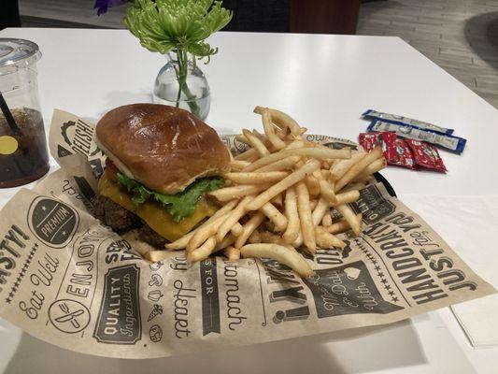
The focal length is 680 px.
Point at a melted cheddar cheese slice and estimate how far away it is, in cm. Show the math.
Position in the image: (156, 210)
Edges: (99, 192), (196, 223)
Size in pixels = √((196 - 99)² + (223 - 192)²) = 102 px
Physical size ≈ 8.3 cm
Depth = focal length · physical size / size in pixels = 680 · 8.3 / 102 = 55.3 cm
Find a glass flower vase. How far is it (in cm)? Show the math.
Position in the image: (182, 86)
Edges: (163, 66), (208, 112)
Size in pixels = √((208 - 163)² + (112 - 66)²) = 64 px
Physical size ≈ 6.9 cm
Depth = focal length · physical size / size in pixels = 680 · 6.9 / 64 = 73.3 cm
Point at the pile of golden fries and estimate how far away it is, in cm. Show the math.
Position in the image: (282, 198)
Edges: (151, 260), (379, 148)
Size in pixels = √((379 - 151)² + (260 - 148)²) = 254 px
Physical size ≈ 20.6 cm
Depth = focal length · physical size / size in pixels = 680 · 20.6 / 254 = 55.1 cm
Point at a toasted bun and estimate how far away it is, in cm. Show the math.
Position in the image: (161, 146)
Edges: (96, 128), (229, 164)
Size in pixels = √((229 - 96)² + (164 - 128)²) = 138 px
Physical size ≈ 11.1 cm
Depth = focal length · physical size / size in pixels = 680 · 11.1 / 138 = 54.7 cm
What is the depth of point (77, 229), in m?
0.538
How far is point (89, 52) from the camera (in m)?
0.944
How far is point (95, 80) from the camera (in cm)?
85.2
